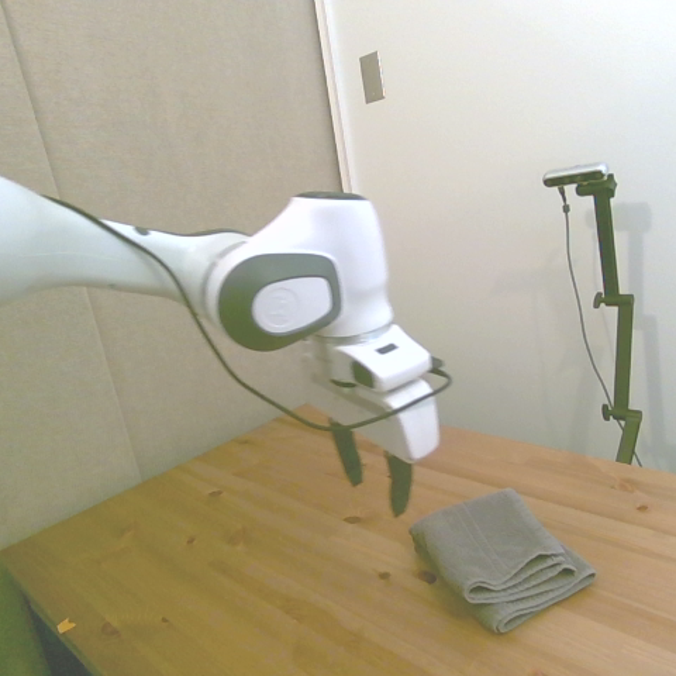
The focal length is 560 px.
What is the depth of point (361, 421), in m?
0.595
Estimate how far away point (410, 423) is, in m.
0.525
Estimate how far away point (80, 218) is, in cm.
47.0
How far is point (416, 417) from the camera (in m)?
0.528
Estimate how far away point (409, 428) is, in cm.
52.5
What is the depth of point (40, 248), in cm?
39.7
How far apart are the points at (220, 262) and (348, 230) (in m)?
0.116
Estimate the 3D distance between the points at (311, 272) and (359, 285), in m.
0.058
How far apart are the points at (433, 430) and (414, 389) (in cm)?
4.7
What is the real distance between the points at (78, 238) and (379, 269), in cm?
25.9
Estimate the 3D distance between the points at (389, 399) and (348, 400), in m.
0.091
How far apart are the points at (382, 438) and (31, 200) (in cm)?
36.2
